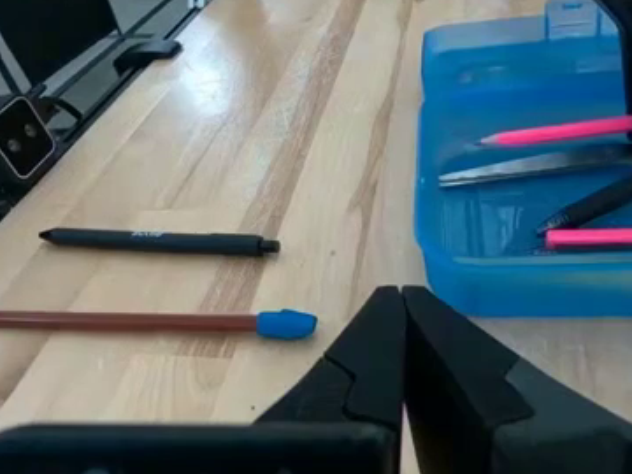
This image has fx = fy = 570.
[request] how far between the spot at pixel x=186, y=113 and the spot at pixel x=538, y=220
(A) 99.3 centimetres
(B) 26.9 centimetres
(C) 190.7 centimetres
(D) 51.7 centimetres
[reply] (B) 26.9 centimetres
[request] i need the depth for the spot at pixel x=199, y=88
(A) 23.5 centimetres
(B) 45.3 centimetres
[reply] (B) 45.3 centimetres
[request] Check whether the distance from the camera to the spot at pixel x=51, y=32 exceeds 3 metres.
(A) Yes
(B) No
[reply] (B) No
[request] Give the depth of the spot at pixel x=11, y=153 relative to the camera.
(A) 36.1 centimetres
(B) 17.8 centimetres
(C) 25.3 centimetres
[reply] (A) 36.1 centimetres
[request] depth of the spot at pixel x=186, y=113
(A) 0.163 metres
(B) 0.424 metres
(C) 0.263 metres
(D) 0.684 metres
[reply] (B) 0.424 metres
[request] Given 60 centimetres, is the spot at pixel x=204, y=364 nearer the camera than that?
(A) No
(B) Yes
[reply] (B) Yes
